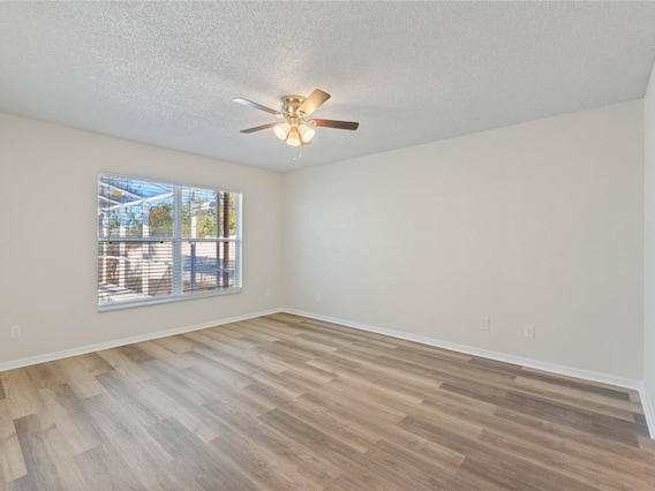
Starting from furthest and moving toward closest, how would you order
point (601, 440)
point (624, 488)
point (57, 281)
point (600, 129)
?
point (57, 281)
point (600, 129)
point (601, 440)
point (624, 488)

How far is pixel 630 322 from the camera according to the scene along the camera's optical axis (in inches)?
109

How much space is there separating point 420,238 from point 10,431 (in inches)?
160

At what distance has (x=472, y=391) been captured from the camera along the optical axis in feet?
8.97

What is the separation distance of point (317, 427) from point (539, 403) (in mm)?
1792

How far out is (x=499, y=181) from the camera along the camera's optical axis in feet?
11.3

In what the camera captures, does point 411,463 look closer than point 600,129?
Yes

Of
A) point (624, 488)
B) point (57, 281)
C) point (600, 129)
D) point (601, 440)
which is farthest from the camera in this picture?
point (57, 281)

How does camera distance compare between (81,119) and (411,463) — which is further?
(81,119)

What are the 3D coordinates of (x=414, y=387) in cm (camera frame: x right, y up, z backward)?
(78, -127, -282)

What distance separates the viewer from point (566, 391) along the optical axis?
8.93ft

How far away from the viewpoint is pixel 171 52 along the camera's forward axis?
212 centimetres

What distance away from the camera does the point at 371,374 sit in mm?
3123

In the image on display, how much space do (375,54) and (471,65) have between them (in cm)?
71

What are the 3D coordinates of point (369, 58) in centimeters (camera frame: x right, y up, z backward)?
(29, 128, -216)

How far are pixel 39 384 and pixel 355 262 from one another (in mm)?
3700

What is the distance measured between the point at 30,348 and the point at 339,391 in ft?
10.8

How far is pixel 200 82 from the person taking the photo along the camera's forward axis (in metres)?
2.52

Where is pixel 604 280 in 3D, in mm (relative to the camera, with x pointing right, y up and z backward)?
(2556, -324, -2882)

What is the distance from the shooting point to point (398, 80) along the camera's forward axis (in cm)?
245

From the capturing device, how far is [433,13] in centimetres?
174

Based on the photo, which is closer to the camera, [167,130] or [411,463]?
[411,463]

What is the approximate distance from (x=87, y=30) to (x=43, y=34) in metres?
0.30
